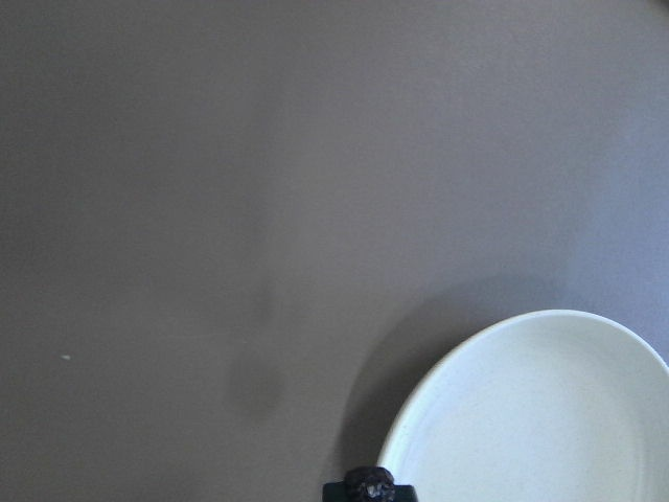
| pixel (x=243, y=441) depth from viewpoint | 23cm. |
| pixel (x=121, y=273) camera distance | 22cm. |
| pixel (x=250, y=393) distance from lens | 23cm. |
